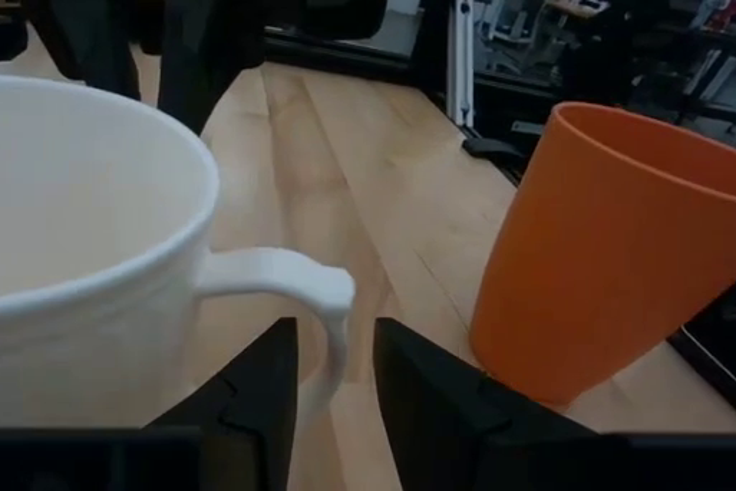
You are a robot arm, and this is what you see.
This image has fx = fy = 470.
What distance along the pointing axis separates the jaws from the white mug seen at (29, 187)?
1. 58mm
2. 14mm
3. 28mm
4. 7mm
3. 28mm
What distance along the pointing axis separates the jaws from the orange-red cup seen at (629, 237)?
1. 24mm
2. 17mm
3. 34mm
3. 34mm
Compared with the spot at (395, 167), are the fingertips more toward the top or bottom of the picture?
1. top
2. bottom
2. bottom
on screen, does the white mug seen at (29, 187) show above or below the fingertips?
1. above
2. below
1. above
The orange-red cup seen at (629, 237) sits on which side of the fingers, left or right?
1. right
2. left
1. right
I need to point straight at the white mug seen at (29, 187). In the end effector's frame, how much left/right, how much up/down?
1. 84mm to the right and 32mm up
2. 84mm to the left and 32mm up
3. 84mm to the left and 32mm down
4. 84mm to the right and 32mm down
2. 84mm to the left and 32mm up
